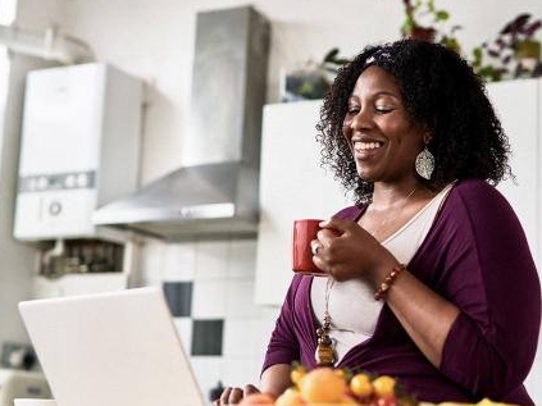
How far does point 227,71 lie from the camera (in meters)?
4.25

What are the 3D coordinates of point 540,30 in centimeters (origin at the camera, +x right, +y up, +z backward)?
(95, 61, -387)

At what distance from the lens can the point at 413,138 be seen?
5.42 ft

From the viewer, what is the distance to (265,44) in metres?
4.37

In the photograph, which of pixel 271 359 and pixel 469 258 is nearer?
pixel 469 258

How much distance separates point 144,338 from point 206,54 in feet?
9.82

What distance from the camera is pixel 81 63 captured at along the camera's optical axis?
4.75 metres

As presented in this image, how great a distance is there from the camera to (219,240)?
4370 mm

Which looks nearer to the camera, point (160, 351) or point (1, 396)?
point (160, 351)

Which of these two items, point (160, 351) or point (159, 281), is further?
point (159, 281)

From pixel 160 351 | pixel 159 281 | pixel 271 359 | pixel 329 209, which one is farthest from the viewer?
pixel 159 281

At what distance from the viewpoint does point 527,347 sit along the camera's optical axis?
1420 millimetres

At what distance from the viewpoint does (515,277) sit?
1428 mm

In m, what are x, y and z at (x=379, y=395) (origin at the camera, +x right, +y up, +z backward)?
(0.11, -0.20, -1.14)

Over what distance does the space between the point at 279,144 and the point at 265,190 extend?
17 centimetres

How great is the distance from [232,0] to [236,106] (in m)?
0.60

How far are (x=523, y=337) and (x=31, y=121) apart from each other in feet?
11.3

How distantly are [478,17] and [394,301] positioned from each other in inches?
108

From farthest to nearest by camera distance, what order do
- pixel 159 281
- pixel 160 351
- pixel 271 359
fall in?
pixel 159 281
pixel 271 359
pixel 160 351

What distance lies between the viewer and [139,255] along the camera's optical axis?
14.9 feet

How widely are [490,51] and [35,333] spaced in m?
2.53

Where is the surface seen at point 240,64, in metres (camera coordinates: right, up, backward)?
(-0.12, 0.53, -4.23)

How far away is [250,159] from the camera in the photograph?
4.20 metres
